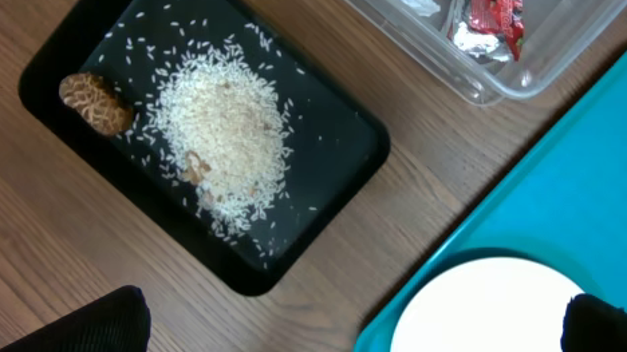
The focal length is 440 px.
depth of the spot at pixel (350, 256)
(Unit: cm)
39.3cm.
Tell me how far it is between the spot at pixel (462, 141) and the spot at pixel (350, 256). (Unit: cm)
14.3cm.
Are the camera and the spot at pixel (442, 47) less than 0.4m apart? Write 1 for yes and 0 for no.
1
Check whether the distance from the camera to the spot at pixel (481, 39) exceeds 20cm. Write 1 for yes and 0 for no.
1
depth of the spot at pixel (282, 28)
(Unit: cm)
37.7cm.
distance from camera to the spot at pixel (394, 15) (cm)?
33.9cm.
